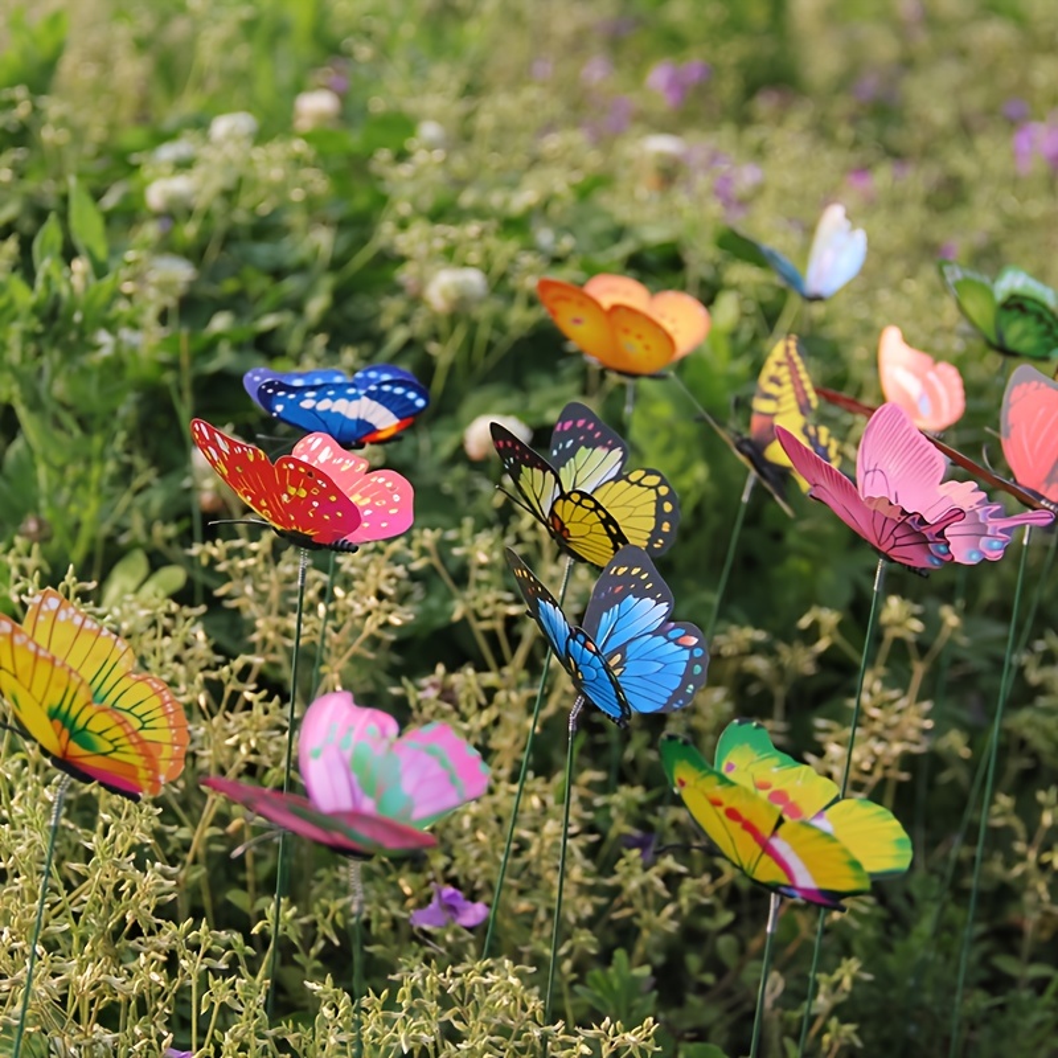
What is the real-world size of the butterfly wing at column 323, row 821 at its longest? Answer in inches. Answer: That's around 2.3 inches.
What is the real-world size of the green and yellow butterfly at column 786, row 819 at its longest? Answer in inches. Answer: That's around 2.8 inches.
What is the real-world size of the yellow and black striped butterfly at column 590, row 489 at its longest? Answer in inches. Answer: That's around 2.7 inches.
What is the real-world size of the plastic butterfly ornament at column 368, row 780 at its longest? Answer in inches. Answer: That's around 2.8 inches.
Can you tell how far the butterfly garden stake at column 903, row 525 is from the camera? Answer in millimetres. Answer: Approximately 615 millimetres.
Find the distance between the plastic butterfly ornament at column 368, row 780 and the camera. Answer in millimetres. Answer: That's 533 millimetres.
